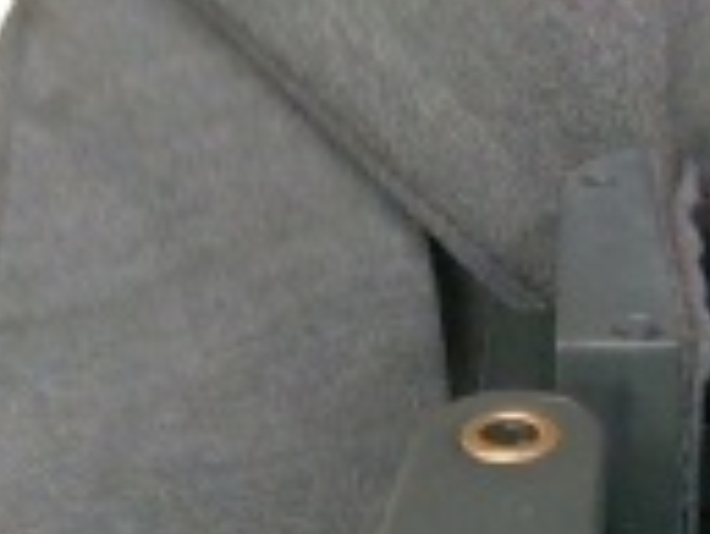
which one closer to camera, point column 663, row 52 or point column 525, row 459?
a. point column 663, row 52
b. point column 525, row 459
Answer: b
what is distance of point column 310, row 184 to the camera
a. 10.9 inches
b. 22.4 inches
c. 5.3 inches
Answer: c
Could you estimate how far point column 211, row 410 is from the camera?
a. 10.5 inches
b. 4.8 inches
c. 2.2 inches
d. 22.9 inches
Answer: b
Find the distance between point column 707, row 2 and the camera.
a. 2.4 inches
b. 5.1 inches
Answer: b
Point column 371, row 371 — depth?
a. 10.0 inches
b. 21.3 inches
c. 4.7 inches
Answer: c
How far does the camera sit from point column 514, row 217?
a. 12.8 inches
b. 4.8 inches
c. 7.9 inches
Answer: b
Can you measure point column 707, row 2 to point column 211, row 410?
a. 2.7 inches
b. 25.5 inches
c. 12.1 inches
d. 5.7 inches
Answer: a
